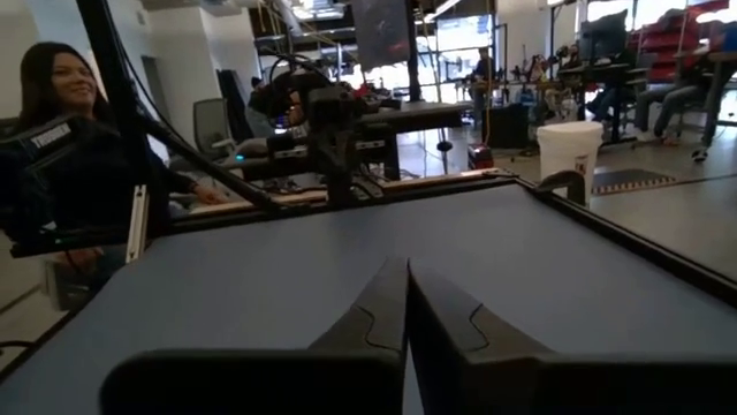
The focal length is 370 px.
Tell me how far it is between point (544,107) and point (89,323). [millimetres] 5020 mm
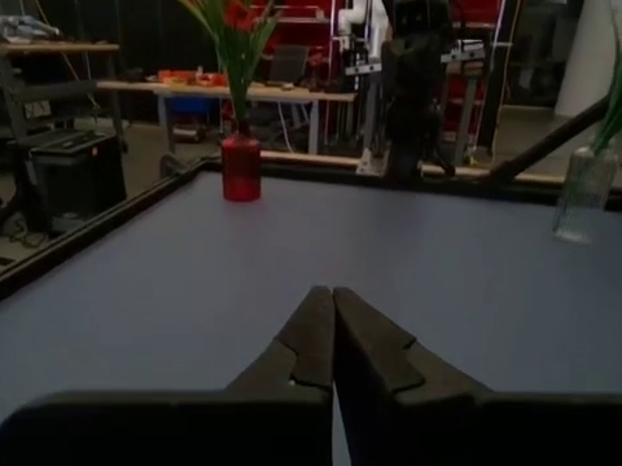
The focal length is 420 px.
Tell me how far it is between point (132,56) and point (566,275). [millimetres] 4321 mm
